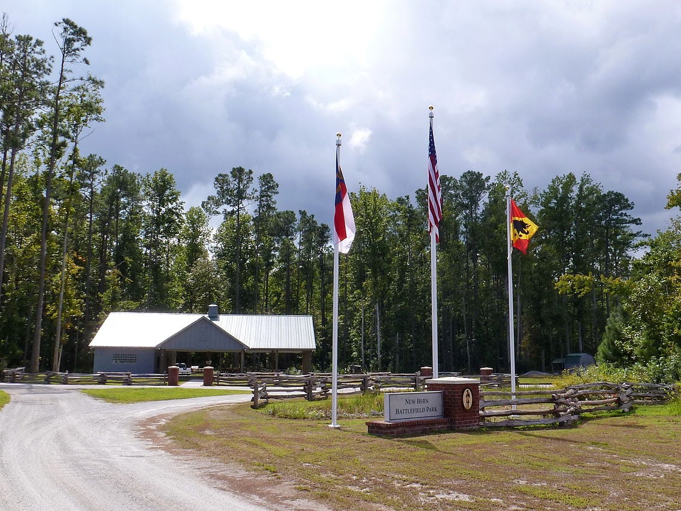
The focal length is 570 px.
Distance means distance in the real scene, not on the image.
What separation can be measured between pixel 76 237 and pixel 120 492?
52.1 m

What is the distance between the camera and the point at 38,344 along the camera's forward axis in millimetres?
36217

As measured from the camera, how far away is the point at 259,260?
203ft

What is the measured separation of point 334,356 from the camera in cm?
1426

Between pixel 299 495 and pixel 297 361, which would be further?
pixel 297 361

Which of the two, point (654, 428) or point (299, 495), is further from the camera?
point (654, 428)

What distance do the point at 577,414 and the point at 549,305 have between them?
40355mm

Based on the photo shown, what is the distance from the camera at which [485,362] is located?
56621 mm

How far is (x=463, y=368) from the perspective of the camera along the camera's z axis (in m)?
57.8

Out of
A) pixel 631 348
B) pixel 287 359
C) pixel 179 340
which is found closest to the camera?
pixel 631 348

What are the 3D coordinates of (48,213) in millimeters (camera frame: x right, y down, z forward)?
(-21288, -3053, 41079)

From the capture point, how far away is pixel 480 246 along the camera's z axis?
5676 cm

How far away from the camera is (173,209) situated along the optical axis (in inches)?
2404

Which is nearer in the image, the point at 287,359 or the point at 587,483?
the point at 587,483

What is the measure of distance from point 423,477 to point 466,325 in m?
51.0

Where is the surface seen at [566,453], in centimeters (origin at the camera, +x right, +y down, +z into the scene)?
(410, 360, 1046)

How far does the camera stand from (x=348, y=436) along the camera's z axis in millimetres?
12266

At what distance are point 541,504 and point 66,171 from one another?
41.9 m

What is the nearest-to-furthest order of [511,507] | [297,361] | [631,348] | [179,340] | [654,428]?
[511,507]
[654,428]
[631,348]
[179,340]
[297,361]

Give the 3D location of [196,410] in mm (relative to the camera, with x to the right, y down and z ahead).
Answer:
(-4855, 5217, 19089)

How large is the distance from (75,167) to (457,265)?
3582 centimetres

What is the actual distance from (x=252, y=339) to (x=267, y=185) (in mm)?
24453

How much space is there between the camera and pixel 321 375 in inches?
1112
